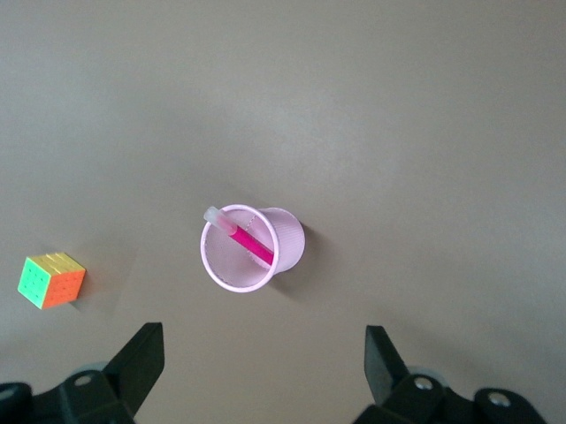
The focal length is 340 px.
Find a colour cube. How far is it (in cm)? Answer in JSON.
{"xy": [53, 281], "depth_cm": 51.1}
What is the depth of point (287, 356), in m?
0.44
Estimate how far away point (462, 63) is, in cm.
35.4
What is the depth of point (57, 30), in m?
0.56
